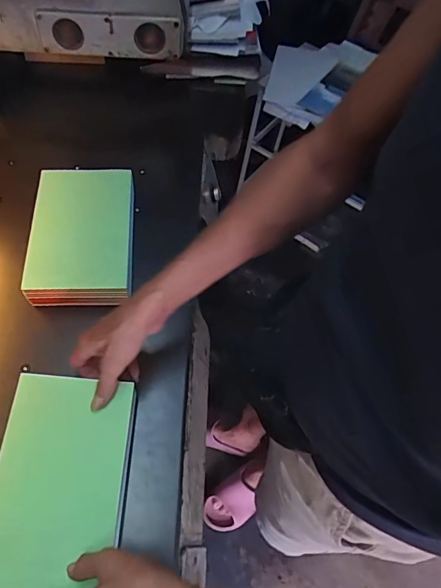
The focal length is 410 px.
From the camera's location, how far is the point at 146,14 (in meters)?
0.643

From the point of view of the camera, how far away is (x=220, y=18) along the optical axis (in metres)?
0.795

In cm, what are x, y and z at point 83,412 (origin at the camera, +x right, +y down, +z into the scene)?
(-16.3, 14.0, 47.0)

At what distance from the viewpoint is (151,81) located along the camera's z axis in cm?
84.3

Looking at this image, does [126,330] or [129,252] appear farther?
[129,252]

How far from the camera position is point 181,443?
516 millimetres

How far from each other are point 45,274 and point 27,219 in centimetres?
18.2

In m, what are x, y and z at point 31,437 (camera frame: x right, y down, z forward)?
(-0.218, 0.164, 0.449)

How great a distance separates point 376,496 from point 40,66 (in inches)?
36.08

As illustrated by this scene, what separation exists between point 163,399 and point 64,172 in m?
0.379

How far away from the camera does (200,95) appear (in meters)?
0.863

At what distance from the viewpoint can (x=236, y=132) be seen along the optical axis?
0.832 metres

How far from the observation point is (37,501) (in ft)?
1.397

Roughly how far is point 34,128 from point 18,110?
0.137ft

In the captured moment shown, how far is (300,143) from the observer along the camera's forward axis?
41.0 centimetres

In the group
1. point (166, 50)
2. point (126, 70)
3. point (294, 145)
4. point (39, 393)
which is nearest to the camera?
point (294, 145)

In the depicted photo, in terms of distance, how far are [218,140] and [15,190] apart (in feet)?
1.264

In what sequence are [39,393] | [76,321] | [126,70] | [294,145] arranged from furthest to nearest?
[126,70], [76,321], [39,393], [294,145]

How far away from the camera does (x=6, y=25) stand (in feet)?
2.136

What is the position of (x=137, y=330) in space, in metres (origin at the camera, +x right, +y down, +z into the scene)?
(-0.093, 0.040, 0.446)

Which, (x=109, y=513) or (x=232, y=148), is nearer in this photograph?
(x=109, y=513)

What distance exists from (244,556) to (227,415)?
0.400m

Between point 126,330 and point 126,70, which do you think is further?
point 126,70
